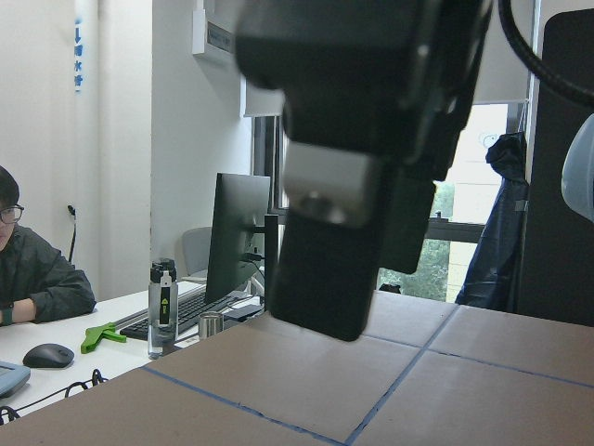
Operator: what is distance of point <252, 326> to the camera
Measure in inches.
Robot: around 38.8in
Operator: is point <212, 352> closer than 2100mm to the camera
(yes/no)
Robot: yes
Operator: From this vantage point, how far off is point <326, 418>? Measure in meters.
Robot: around 0.617m
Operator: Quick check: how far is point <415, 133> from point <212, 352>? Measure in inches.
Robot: around 31.2in
